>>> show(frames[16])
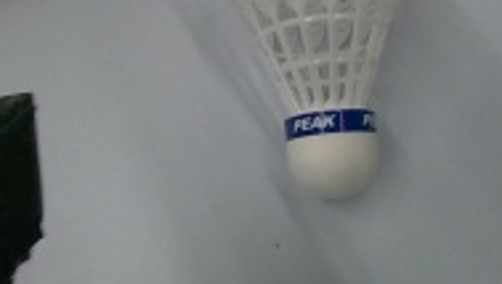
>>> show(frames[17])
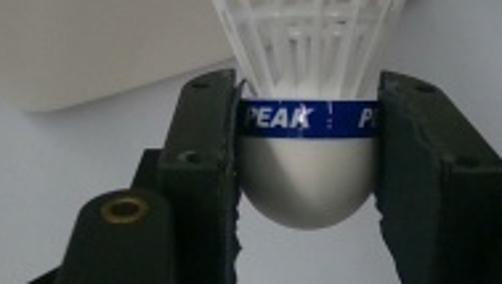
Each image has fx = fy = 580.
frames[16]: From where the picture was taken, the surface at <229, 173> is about 18 centimetres away.
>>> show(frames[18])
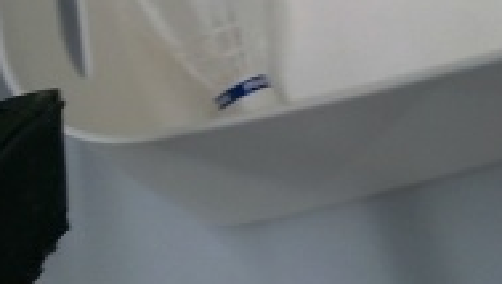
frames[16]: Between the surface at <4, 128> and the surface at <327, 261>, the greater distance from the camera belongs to the surface at <327, 261>.
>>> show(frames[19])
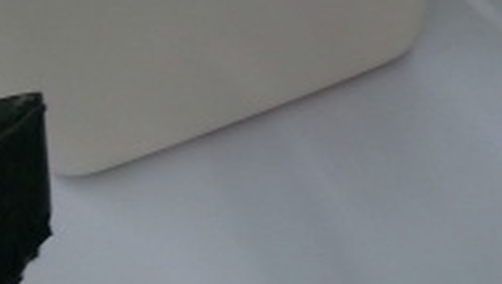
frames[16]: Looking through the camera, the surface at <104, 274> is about 18 centimetres away.
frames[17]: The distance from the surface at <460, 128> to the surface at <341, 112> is 2 centimetres.
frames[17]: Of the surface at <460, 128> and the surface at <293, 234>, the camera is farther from the surface at <293, 234>.
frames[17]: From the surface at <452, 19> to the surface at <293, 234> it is 15 centimetres.
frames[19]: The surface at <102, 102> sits 27 centimetres from the camera.
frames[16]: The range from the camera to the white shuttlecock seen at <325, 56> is 16 centimetres.
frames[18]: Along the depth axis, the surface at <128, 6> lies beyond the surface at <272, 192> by 5 centimetres.
